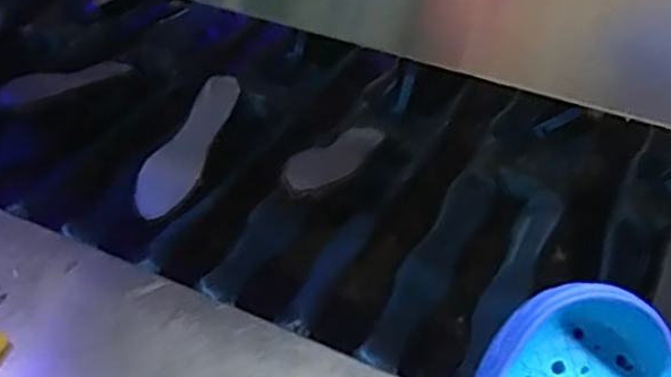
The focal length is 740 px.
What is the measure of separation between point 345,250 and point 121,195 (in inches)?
11.33

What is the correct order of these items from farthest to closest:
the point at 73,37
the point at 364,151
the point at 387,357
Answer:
the point at 73,37 → the point at 364,151 → the point at 387,357

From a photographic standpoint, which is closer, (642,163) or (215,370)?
(215,370)

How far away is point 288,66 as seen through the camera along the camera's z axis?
114.1cm

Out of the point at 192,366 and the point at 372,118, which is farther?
the point at 372,118

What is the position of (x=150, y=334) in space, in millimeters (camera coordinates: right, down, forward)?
(-179, 141, 709)

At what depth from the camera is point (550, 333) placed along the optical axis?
1.071 ft

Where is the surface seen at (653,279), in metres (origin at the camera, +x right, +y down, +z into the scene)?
(0.340, 0.097, 0.782)

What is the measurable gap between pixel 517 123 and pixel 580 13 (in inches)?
14.03

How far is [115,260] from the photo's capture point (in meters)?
0.775

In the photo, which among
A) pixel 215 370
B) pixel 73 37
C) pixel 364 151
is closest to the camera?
pixel 215 370

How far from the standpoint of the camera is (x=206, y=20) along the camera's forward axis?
1.254 metres

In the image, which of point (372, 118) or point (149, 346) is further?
point (372, 118)

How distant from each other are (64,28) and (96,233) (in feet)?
1.661

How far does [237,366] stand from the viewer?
2.231 ft

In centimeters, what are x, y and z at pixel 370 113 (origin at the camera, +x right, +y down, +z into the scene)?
(4.9, -10.7, 105.2)

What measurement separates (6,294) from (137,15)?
65.9cm

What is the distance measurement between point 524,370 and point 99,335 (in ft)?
1.642

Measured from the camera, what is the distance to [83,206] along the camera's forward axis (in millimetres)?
909

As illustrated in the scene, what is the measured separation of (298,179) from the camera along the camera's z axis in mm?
819

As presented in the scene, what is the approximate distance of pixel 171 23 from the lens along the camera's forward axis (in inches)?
49.17

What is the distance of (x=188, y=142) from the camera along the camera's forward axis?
0.944 meters

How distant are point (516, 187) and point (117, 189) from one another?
51.2cm
